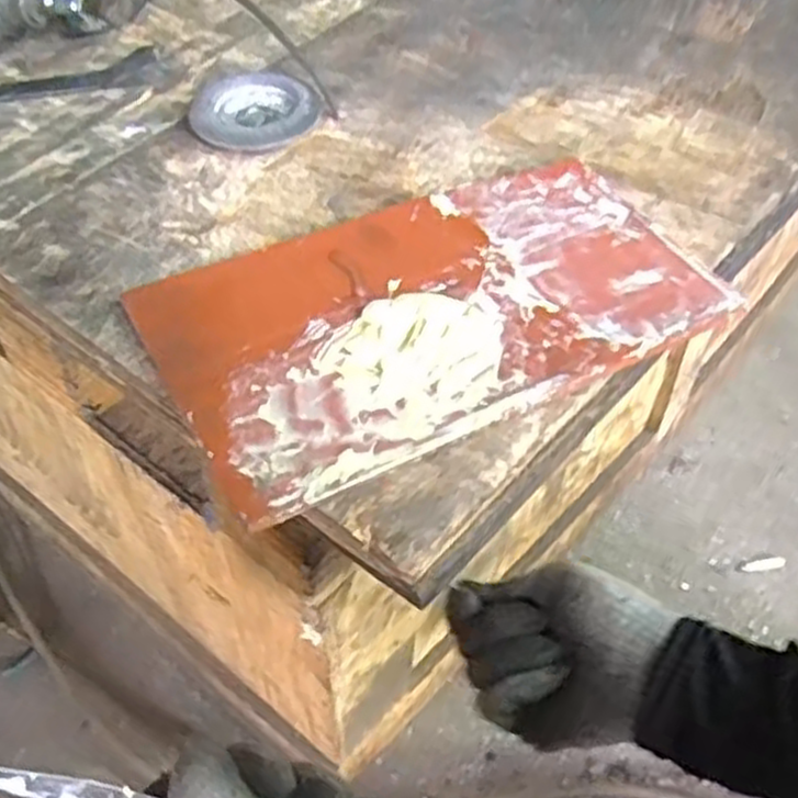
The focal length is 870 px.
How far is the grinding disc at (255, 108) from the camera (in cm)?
61.2
